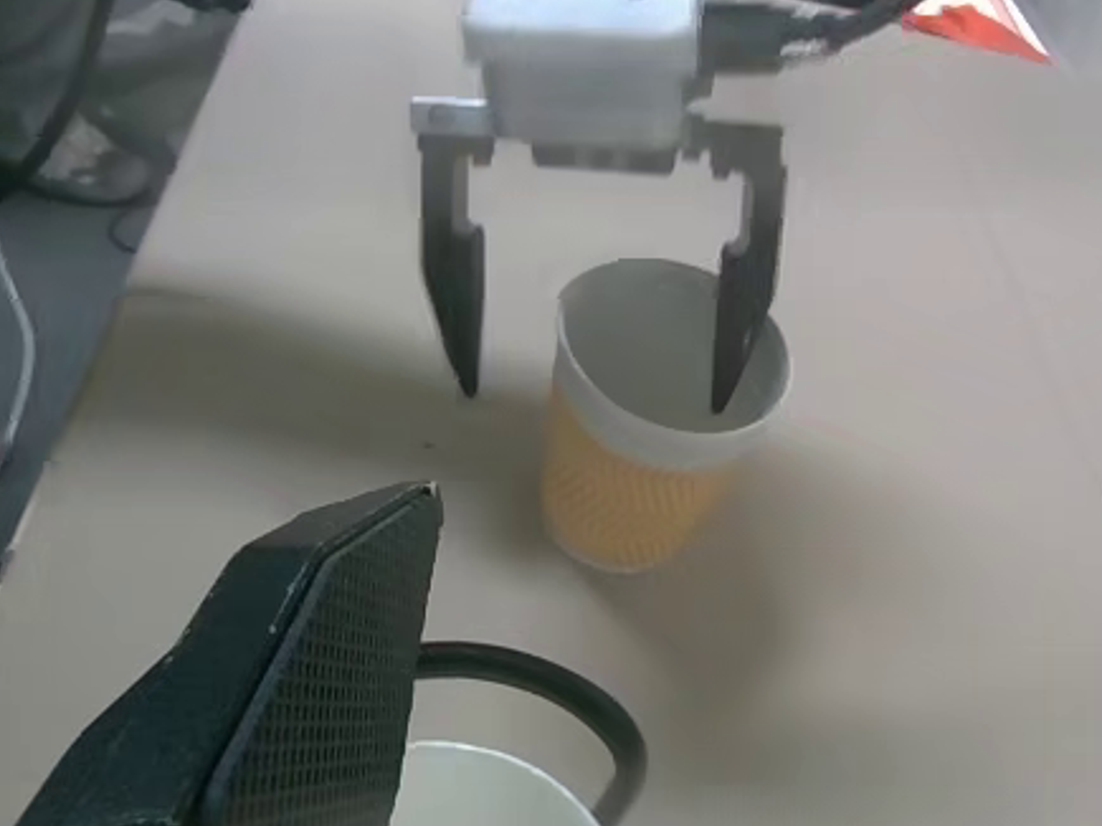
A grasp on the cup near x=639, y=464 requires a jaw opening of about 6.3 centimetres.
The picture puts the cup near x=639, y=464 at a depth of 28.8 centimetres.
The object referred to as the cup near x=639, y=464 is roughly 9.8 centimetres long.
